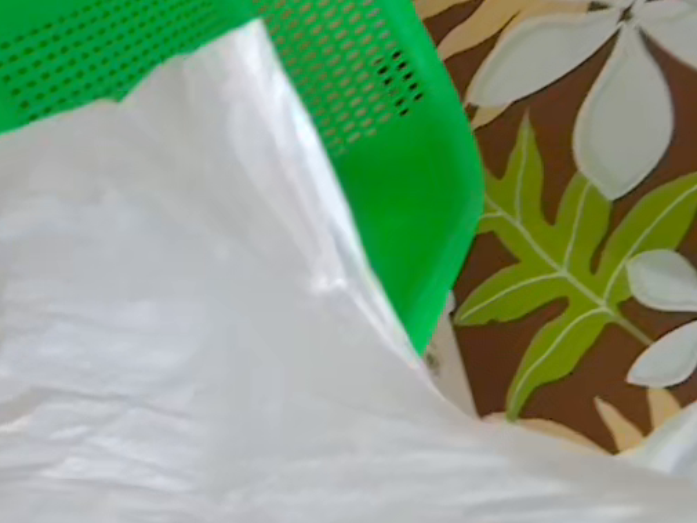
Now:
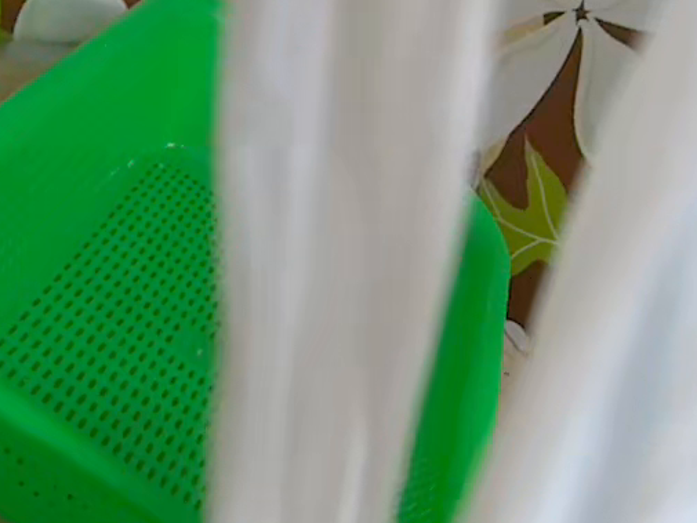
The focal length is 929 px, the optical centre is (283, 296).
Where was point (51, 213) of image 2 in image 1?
out of view
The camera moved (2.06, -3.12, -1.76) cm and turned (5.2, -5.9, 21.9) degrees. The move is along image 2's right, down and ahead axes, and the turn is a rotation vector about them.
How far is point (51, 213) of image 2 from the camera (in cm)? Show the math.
Same point in image 1: out of view, so can't triangulate
Depth by eye ≈ 49.1 cm
